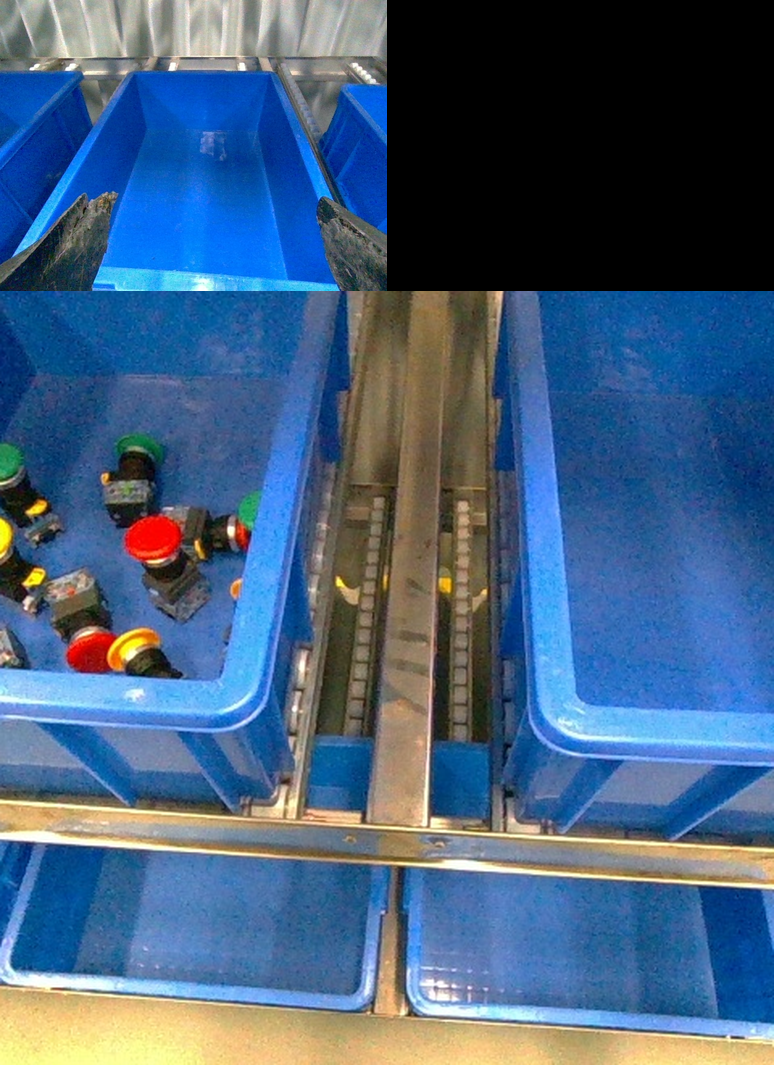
Along the camera's viewing axis, pixel x=51, y=65 is 1080 millimeters out.
Pixel x=240, y=117 appears at a camera distance of 653 millimeters.
The estimated depth of the box at x=211, y=280 from the camera is 221 millimeters.
The scene depth at pixel x=64, y=158 is 558 millimeters.
Pixel x=72, y=175 and the box at x=211, y=280 sit about 231 millimeters from each other.
Pixel x=240, y=117 lies at a distance from pixel x=306, y=192 of about 349 millimeters.
Pixel x=306, y=192 sits 337 millimeters from the camera.
